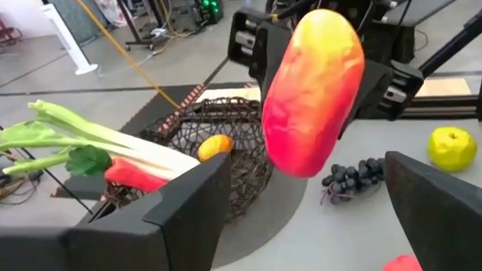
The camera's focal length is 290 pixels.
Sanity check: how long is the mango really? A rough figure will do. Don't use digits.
four inches
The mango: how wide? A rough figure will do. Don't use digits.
two inches
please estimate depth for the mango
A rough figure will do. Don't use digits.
eight inches
